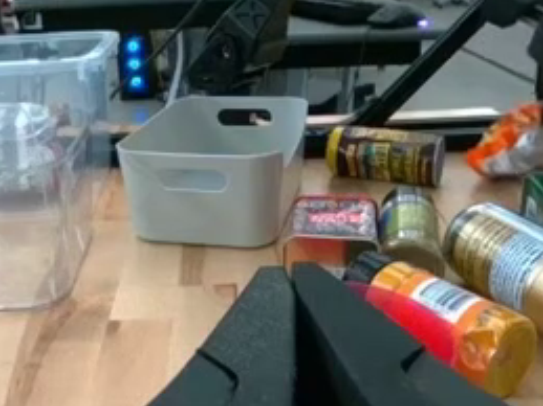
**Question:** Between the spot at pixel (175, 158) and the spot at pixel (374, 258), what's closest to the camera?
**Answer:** The spot at pixel (374, 258)

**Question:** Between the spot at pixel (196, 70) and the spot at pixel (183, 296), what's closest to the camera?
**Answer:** The spot at pixel (183, 296)

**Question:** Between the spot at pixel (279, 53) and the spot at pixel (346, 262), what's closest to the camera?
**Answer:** The spot at pixel (346, 262)

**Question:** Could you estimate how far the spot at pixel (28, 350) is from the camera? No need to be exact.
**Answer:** About 42 centimetres

